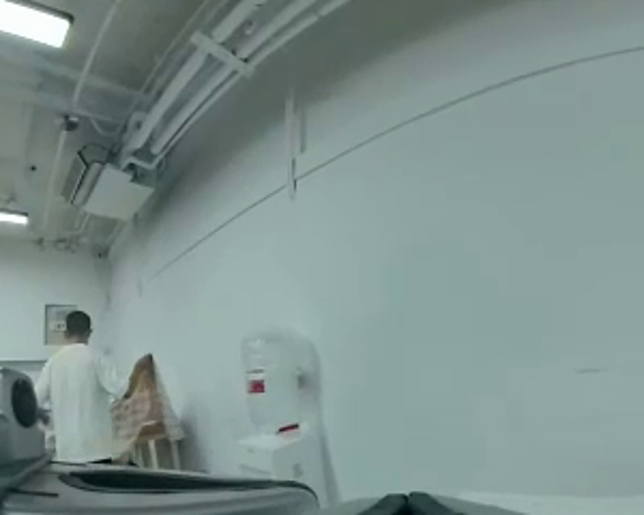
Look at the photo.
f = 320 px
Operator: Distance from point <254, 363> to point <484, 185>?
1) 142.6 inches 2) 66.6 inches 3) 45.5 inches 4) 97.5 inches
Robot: 3
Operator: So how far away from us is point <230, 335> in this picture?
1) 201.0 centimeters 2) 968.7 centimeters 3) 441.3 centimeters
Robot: 1
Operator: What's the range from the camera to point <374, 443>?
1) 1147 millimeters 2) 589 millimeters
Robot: 1
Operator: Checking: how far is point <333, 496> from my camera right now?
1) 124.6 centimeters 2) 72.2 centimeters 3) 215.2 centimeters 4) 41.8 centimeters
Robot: 1
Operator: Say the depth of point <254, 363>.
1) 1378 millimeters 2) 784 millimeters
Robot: 1
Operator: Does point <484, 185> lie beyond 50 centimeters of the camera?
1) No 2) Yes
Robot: 2
